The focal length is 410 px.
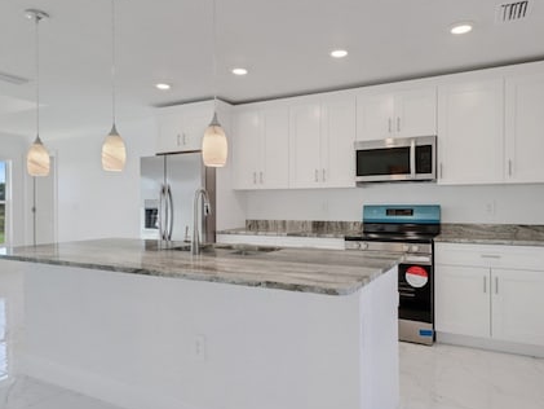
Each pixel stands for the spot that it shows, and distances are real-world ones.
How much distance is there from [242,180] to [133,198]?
2256 mm

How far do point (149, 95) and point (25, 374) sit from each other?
9.26 ft

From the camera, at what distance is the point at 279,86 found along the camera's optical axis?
13.1 ft

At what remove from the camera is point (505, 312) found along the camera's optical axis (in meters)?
3.08

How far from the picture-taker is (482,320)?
3168 mm

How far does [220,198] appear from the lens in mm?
4469

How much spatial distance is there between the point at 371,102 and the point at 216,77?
1.45 meters

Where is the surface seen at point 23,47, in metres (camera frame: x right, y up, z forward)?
(-1.83, 1.16, 3.15)

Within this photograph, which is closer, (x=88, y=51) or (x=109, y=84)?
(x=88, y=51)

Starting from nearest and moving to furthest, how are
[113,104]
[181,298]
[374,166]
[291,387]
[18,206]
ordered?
[291,387] → [181,298] → [374,166] → [113,104] → [18,206]

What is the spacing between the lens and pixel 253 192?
4.94 meters

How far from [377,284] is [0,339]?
10.9ft

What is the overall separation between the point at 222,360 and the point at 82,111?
4.28m

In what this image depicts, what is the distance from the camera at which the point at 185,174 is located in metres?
4.50

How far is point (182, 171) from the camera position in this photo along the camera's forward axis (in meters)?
4.52

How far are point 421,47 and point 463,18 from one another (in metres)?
0.46

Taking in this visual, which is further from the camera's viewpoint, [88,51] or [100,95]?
[100,95]

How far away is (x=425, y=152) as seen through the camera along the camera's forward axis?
141 inches

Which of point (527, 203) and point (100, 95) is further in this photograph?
point (100, 95)

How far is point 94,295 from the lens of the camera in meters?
2.44

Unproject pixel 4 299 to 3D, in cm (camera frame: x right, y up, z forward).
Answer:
(-323, -116, 503)

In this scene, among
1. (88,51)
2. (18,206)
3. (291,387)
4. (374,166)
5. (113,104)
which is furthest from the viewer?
(18,206)

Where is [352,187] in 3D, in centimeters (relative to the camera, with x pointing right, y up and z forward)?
(80, 17, 406)
